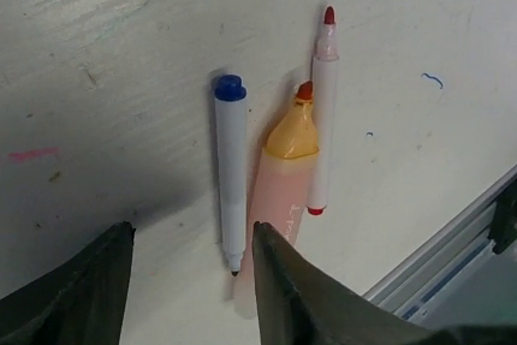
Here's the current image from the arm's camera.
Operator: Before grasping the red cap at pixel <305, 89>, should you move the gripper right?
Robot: yes
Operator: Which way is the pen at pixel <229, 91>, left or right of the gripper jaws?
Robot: Looks like right.
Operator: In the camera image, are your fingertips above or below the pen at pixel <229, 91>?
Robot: In the camera image, the fingertips are below the pen at pixel <229, 91>.
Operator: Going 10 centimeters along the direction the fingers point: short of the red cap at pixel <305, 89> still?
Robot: no
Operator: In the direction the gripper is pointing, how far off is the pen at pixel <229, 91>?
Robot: Approx. 2.7 centimeters.
